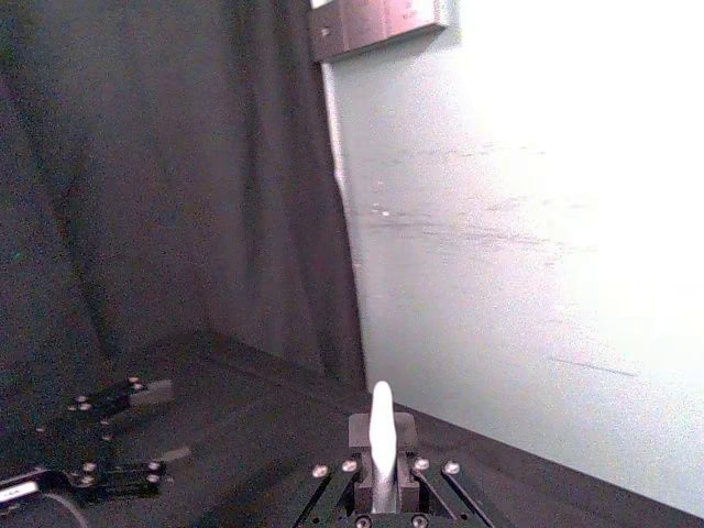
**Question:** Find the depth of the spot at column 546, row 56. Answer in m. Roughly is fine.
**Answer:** 0.59 meters

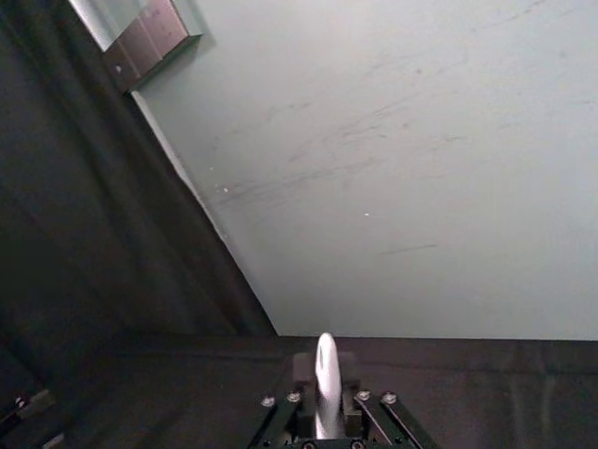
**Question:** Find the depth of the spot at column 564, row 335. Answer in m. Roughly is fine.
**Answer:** 0.66 meters

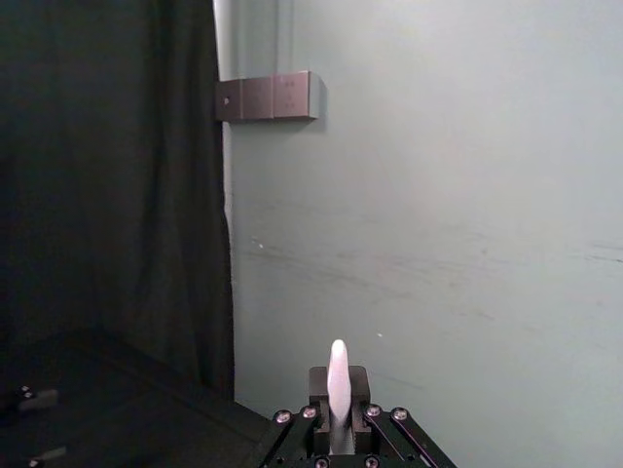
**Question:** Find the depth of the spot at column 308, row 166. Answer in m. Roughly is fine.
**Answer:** 0.83 meters

